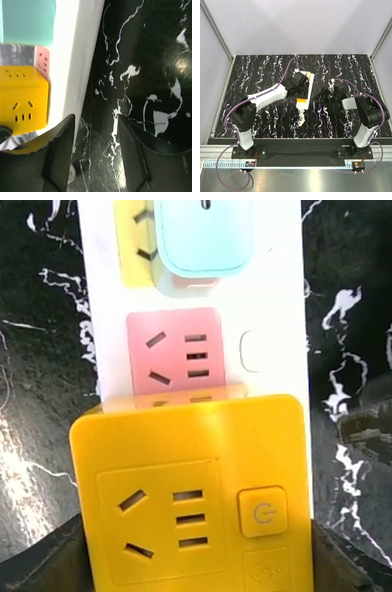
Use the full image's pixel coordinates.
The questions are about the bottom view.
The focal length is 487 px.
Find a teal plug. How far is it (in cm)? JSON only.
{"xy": [203, 215], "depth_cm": 12.8}
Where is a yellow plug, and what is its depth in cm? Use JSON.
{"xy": [190, 507], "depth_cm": 12.5}
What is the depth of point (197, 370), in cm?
17.5
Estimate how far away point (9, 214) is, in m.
0.19
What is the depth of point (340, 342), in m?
0.23
